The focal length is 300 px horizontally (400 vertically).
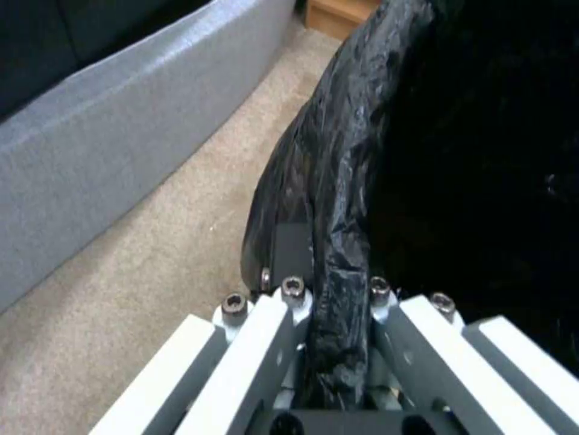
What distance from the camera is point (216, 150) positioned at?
607 millimetres

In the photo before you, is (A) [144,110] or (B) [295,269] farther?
(A) [144,110]

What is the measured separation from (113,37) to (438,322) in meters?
0.454

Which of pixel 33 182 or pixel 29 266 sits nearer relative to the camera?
pixel 33 182

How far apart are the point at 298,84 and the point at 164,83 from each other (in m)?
0.394

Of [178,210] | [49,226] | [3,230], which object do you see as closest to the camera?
[3,230]

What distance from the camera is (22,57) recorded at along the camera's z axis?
303 mm

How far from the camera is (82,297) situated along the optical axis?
1.388 feet

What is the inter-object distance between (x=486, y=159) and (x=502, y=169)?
0.012 metres

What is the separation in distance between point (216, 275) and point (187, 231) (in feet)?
0.276

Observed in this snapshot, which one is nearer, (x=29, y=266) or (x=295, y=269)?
(x=295, y=269)

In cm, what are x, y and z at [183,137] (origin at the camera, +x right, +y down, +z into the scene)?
(-19.5, -11.0, 53.8)

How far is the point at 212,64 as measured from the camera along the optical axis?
1.718 feet

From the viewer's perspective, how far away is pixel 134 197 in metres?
0.496

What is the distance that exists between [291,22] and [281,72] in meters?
0.227

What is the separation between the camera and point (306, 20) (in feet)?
3.036

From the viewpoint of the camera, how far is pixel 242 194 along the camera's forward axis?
558 millimetres

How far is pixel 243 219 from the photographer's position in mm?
528

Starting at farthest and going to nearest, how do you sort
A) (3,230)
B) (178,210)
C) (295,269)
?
(178,210) → (3,230) → (295,269)

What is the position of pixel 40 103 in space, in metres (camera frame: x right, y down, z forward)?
(-0.285, -0.098, 0.333)

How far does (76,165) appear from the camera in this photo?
0.384 m

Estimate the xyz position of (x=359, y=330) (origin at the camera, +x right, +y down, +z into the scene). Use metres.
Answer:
(0.021, 0.025, 0.089)

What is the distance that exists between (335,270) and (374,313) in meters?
0.017
